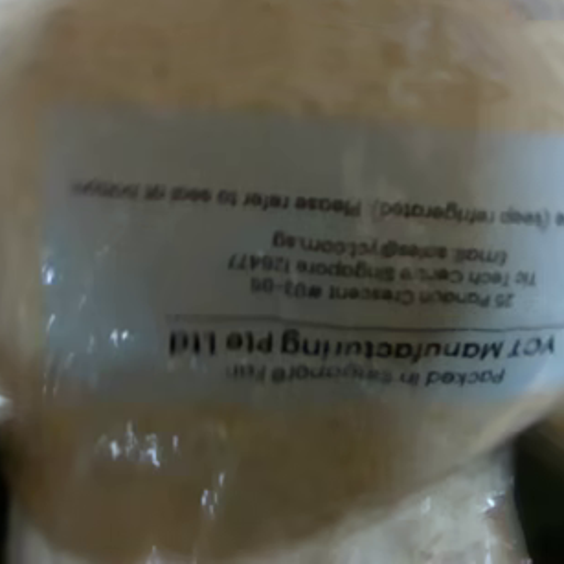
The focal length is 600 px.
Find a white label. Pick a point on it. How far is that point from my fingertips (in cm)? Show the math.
Where the fingertips would meet: pixel (263, 449), depth ≈ 9.5 cm
White label: pixel (293, 259), depth ≈ 8.7 cm
Forward = object depth - fingertip depth = 8.7 - 9.5 = -0.8 cm
Right of the fingertips ≈ 0.4 cm
Down from the fingertips ≈ -3.1 cm
Straight-line distance = sqrt(forward^2 + right^2 + down^2) = sqrt((-0.8)^2 + 0.4^2 + (-3.1)^2) = 3.2 cm
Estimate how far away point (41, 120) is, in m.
0.095
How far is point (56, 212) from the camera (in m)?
0.091
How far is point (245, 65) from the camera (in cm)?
9.0
